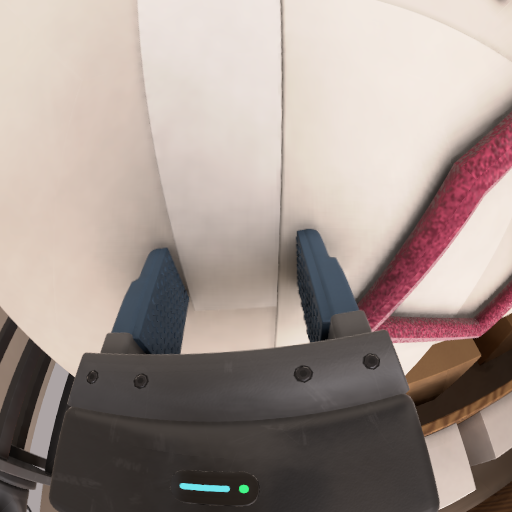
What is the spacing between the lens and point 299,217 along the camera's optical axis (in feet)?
0.371

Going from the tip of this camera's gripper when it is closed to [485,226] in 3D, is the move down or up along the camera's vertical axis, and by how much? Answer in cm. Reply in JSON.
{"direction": "up", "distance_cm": 2.5}

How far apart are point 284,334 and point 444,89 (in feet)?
0.558

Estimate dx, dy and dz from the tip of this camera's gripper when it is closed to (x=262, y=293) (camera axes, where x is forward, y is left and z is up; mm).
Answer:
(13, -13, -15)

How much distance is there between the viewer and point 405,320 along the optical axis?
16.2cm

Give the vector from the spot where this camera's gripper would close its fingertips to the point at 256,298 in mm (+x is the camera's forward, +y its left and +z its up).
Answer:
(16, -10, -18)

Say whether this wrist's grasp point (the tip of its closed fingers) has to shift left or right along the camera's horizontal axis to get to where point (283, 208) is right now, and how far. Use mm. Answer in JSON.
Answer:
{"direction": "right", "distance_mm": 22}

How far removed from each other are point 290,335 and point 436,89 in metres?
0.167

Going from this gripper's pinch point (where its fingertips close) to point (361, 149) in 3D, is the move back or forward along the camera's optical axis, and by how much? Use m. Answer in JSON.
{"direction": "back", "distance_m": 0.037}

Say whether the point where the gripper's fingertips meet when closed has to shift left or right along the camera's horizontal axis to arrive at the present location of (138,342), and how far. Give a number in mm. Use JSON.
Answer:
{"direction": "left", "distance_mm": 32}

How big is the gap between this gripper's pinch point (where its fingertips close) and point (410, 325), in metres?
0.131

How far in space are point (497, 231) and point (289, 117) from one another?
16.4cm

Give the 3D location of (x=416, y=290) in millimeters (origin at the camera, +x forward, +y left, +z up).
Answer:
(153, -110, -24)

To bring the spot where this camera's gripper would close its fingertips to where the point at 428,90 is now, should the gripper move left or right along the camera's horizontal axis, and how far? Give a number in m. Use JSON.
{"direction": "right", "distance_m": 0.081}

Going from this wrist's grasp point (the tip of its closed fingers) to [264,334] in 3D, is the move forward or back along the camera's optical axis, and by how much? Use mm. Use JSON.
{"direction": "forward", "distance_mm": 44}

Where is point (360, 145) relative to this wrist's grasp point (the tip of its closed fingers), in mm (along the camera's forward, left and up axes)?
(-39, -52, 51)

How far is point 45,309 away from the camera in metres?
0.151

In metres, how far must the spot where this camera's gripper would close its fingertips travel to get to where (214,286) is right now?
0.018

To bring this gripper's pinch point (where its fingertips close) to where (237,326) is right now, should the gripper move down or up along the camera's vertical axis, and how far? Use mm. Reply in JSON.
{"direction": "down", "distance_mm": 41}

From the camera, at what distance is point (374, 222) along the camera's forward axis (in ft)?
0.383
